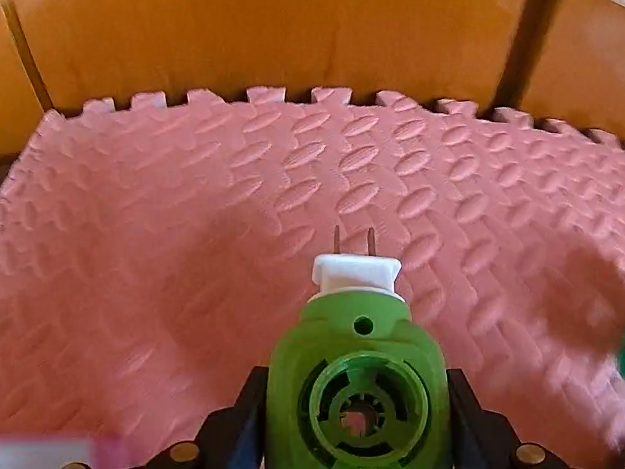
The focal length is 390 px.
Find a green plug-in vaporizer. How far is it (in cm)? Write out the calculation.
Location: (357, 387)
Endpoints: (267, 389), (446, 382)
Apparent span = √((446 - 267)² + (389 - 382)²) = 179 px
Physical span ≈ 4.7 cm
Distance = focal length × physical span / apparent span = 390 × 4.7 / 179 = 10.2 cm
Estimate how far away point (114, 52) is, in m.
0.209
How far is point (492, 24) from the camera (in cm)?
20.9
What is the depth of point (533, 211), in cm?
21.4
